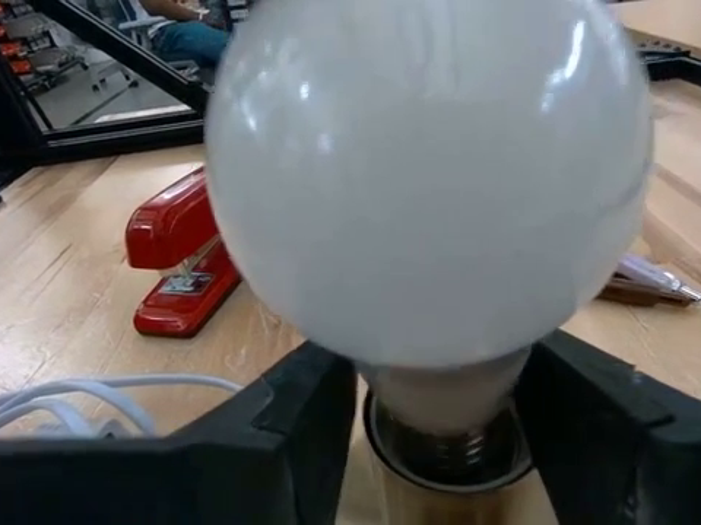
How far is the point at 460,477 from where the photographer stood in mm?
93

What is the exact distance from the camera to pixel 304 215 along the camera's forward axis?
52mm

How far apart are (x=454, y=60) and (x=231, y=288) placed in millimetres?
255

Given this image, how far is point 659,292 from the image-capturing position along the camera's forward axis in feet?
0.717

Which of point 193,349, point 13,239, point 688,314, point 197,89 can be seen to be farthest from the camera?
point 197,89

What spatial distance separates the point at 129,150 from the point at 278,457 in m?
0.560

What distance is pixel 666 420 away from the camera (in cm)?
5.7

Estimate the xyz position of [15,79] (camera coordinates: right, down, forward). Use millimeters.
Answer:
(-350, -192, 525)

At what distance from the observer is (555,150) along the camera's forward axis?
4.7 cm

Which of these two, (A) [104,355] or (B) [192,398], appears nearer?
(B) [192,398]

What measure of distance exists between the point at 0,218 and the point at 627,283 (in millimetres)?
494

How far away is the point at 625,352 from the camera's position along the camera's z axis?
201mm

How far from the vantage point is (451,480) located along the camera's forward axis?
0.307 ft

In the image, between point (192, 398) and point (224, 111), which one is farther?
point (192, 398)

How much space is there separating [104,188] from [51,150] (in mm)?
139

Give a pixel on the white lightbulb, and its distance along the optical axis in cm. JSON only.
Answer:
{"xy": [427, 175], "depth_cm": 4.7}

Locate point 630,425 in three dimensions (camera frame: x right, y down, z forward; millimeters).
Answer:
(36, 21, 58)

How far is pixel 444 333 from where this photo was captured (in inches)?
2.11
